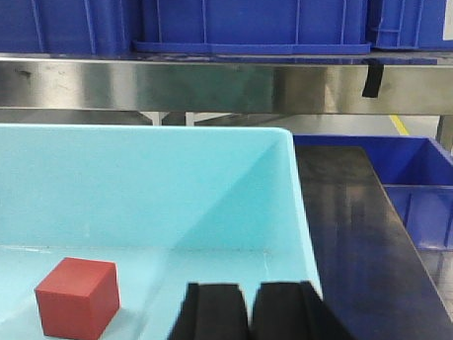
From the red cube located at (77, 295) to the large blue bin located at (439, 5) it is 67.1 centimeters.
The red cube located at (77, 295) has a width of 5.0 centimeters.
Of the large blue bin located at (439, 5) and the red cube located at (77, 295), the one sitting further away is the large blue bin.
